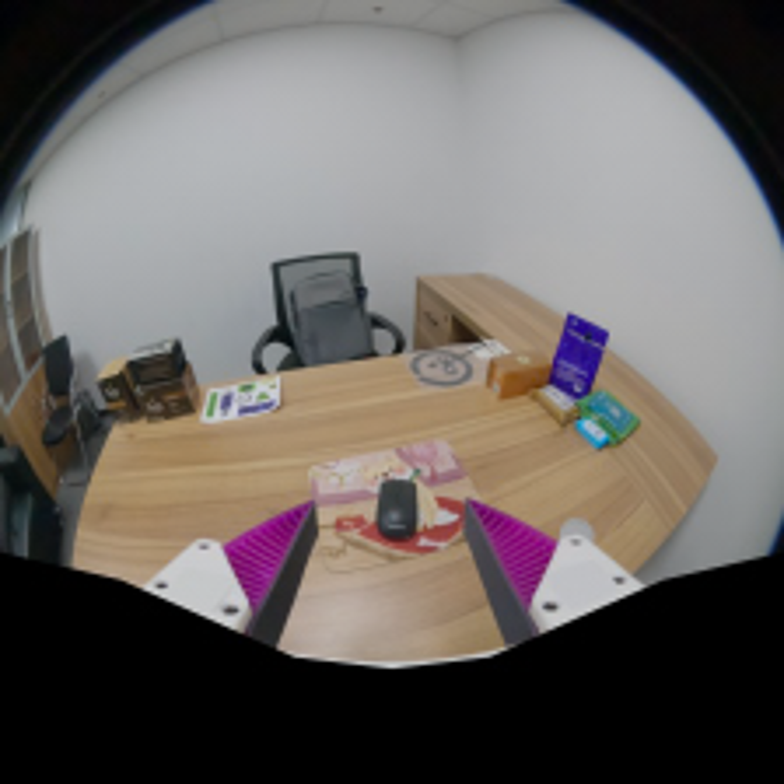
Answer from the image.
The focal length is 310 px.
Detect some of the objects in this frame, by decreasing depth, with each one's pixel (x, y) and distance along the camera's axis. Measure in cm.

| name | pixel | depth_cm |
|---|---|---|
| black mesh office chair | [285, 274] | 127.4 |
| gray backpack | [330, 323] | 125.7 |
| brown cardboard box | [509, 376] | 64.5 |
| purple box | [582, 344] | 62.5 |
| brown cardboard box | [558, 404] | 61.7 |
| green packet | [610, 414] | 58.1 |
| small blue box | [589, 428] | 56.5 |
| black and brown box | [166, 400] | 56.0 |
| black computer mouse | [397, 498] | 43.1 |

